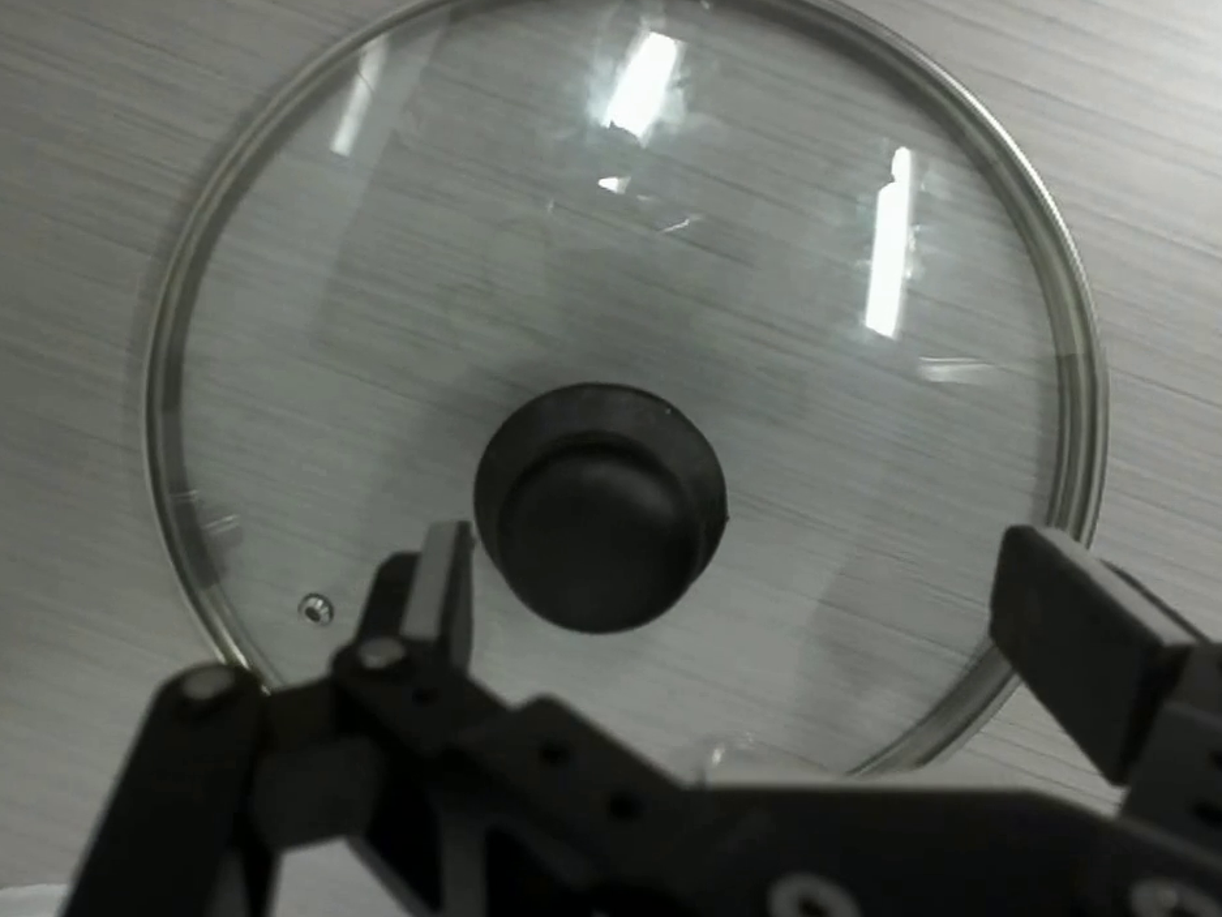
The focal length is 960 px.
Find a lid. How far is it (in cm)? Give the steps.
Location: (626, 286)
Edges: (149, 376), (1103, 376)
Size in pixels = 1103 - 149 = 954 px
Physical size: about 25.3 cm
Depth = focal length * physical size / size in pixels = 960 * 25.3 / 954 = 25.5 cm
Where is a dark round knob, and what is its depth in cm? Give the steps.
Location: (603, 491)
Edges: (510, 416), (685, 590)
Size in pixels = sqrt((685 - 510)^2 + (590 - 416)^2) = 247 px
Physical size: about 5.6 cm
Depth = focal length * physical size / size in pixels = 960 * 5.6 / 247 = 21.8 cm
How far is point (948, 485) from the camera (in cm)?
25.7
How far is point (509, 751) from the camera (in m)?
0.09
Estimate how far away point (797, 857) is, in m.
0.08
